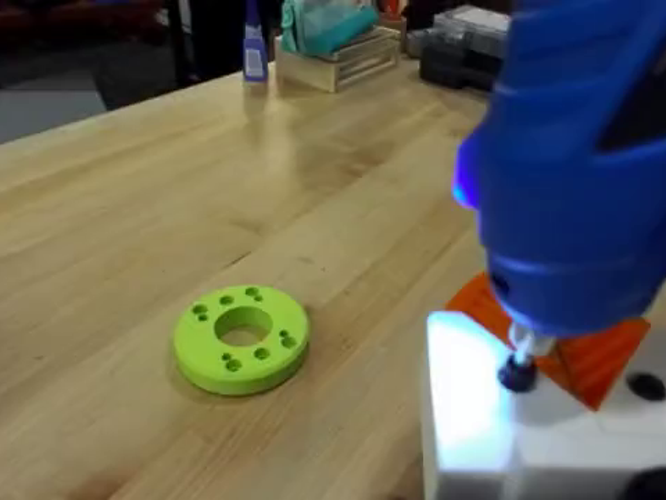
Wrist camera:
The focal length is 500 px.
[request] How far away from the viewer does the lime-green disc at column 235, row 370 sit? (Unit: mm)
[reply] 326
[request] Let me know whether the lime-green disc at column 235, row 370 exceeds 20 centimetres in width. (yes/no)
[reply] no
